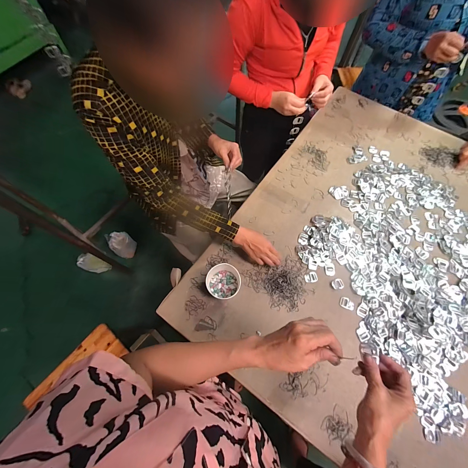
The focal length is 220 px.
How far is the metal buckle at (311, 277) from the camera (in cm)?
68.0
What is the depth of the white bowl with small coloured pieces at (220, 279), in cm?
64.5
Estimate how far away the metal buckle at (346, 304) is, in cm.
64.8
